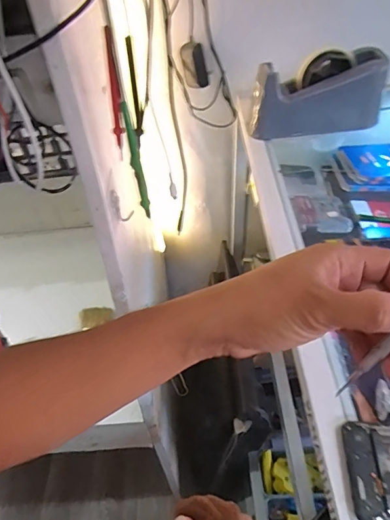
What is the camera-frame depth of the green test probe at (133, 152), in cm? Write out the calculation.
Opposite edges: (126, 102), (147, 217)
True size across the view ~ 11.7 cm
Size in the image = sqrt((147 - 126)**2 + (217 - 102)**2) = 117 px
Focal length ~ 400 px
Depth = focal length * true size / size in the image = 400 * 11.7 / 117 = 40.0 cm
